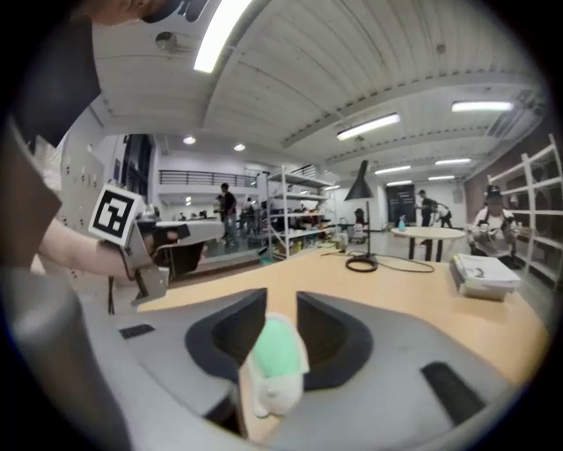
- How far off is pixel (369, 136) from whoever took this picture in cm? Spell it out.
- two hundred seventy-four centimetres
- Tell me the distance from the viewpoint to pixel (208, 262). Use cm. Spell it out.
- two hundred thirty-one centimetres
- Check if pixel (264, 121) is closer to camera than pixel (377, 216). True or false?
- true
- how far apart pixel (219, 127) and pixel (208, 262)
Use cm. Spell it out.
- two hundred seventy-six centimetres
